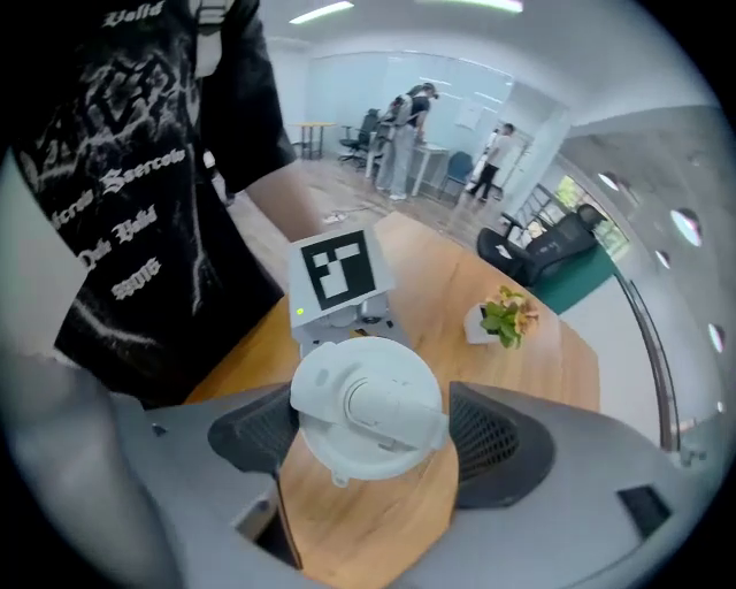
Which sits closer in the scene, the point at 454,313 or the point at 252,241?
the point at 454,313

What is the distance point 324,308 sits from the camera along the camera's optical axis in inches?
5.40

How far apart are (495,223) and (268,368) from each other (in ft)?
11.94

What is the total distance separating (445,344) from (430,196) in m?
3.07

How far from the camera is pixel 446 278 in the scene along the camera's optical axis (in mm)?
419

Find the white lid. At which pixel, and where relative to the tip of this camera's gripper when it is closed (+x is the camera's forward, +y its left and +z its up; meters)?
[369, 406], offset (-0.031, -0.006, 0.000)

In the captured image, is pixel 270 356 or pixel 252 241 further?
pixel 252 241

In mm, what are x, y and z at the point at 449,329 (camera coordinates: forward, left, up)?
(338, -159, -68)

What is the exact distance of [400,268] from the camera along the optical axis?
0.41m

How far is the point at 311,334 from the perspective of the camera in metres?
0.16

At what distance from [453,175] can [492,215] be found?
43.43 inches

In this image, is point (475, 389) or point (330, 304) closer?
point (475, 389)

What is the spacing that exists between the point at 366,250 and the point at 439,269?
1.133 feet

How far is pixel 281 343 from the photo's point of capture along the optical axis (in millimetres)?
275

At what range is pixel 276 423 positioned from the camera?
0.06 metres

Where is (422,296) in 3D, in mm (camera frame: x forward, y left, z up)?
(377, -112, 1)

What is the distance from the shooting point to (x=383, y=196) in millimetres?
2306

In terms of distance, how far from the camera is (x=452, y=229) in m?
2.13
